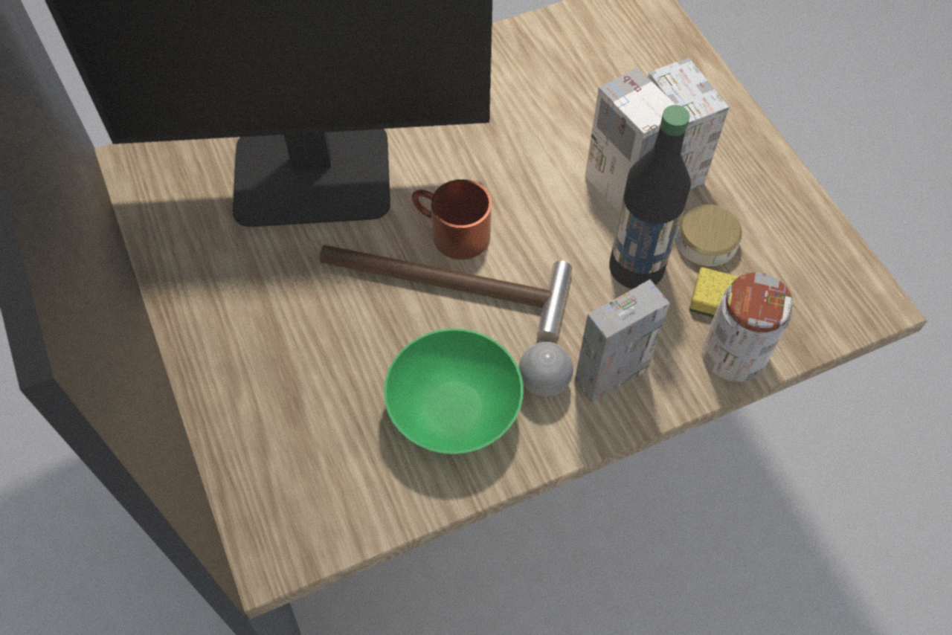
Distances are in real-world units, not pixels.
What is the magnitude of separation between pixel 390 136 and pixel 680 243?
1.480 feet

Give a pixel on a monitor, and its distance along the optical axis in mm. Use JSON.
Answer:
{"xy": [285, 88], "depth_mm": 1264}

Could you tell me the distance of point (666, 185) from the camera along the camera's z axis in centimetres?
115.4

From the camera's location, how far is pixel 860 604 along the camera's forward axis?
75.94 inches

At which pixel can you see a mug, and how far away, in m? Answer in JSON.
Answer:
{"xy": [461, 211], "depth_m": 1.387}

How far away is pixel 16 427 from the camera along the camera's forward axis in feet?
6.923

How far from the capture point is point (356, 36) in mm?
1198

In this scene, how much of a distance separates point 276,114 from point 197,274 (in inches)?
9.49

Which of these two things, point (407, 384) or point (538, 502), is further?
point (538, 502)

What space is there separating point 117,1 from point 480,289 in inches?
21.75

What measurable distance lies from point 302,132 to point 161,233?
0.798 feet

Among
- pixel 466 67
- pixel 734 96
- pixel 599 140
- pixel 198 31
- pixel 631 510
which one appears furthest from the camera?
pixel 631 510

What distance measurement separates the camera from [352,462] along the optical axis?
120.3cm

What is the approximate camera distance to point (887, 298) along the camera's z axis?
1325 mm

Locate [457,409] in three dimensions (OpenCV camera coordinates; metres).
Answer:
(-0.024, 0.114, 1.236)

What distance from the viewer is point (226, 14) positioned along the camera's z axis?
1154 millimetres

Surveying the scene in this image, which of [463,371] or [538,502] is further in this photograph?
[538,502]

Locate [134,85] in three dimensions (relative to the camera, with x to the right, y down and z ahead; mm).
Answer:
(-426, -290, 1239)

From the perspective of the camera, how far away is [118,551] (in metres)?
1.976
